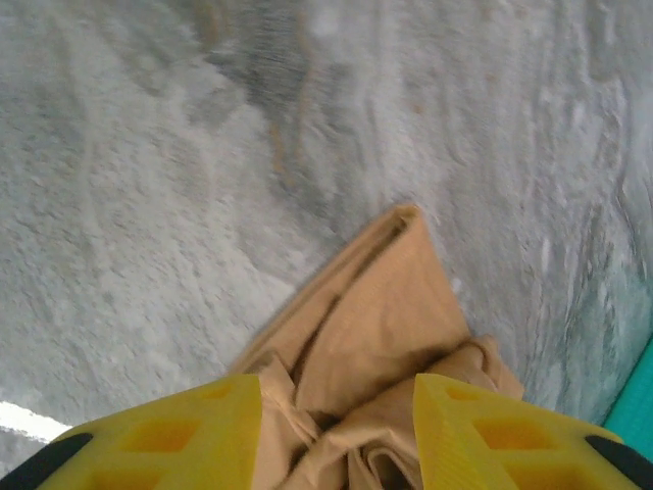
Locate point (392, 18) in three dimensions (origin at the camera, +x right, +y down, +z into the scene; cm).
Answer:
(2.8, -10.6, 18.6)

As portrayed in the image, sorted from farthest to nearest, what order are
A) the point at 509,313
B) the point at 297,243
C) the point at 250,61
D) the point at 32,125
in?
the point at 509,313 → the point at 297,243 → the point at 250,61 → the point at 32,125

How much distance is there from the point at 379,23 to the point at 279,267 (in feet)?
0.396

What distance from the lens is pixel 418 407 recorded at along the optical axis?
0.088 metres

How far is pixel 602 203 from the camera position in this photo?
36.9 centimetres

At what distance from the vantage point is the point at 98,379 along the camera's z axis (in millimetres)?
148

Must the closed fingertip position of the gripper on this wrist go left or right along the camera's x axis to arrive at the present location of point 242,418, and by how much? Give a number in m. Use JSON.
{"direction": "left", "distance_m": 0.019}

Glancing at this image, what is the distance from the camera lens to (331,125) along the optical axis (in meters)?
0.181

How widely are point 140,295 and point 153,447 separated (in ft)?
0.308

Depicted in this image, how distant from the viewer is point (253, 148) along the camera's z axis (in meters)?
0.162

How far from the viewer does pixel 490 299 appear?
0.968 ft

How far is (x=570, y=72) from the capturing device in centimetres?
28.6

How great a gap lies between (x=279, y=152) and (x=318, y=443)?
14.7 centimetres

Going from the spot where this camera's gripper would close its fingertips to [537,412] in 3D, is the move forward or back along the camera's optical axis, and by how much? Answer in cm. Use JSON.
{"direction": "back", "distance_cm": 2.3}

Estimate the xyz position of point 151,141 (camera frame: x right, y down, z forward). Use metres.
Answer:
(-0.063, -0.037, 0.140)

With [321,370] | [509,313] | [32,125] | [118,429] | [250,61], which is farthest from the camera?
[509,313]

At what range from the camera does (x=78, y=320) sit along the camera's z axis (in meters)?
0.140

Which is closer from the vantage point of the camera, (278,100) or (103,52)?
(103,52)

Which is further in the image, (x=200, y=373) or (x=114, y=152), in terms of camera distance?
(x=200, y=373)

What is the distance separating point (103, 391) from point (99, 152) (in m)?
0.089

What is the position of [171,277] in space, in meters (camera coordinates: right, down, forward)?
(-0.062, 0.012, 0.155)

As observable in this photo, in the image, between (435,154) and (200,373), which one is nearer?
(200,373)

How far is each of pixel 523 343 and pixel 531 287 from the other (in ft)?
0.173

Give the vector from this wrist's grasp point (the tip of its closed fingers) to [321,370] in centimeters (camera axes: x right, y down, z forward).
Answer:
(-0.6, 2.9, 11.4)

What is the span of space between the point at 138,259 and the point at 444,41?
0.600ft

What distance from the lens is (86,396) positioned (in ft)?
0.482

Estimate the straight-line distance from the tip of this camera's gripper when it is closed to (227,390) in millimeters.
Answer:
26
